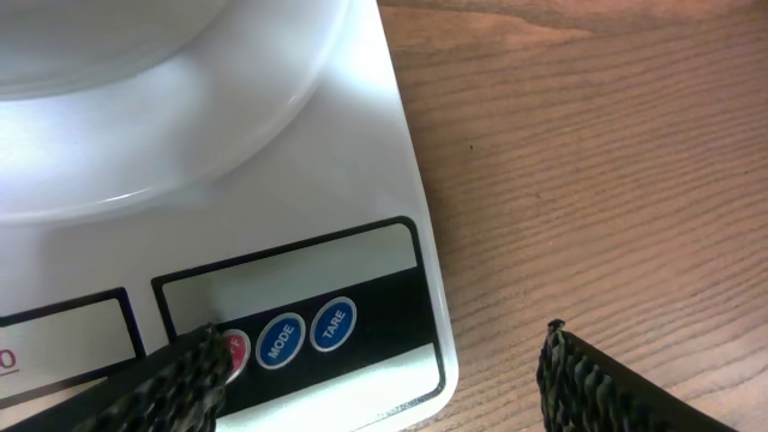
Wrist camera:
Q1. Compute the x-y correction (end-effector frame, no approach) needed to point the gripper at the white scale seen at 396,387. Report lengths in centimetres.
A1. Right: 0.4cm, then down: 2.1cm

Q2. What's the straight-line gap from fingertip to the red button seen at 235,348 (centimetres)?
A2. 3.7cm

